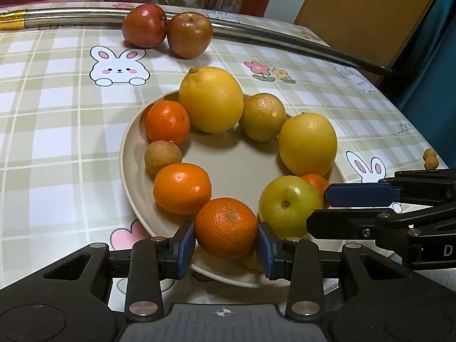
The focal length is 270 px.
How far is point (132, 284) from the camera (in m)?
0.068
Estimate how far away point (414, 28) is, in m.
0.541
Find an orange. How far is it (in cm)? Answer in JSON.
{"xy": [226, 226], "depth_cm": 12.7}
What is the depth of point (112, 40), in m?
0.320
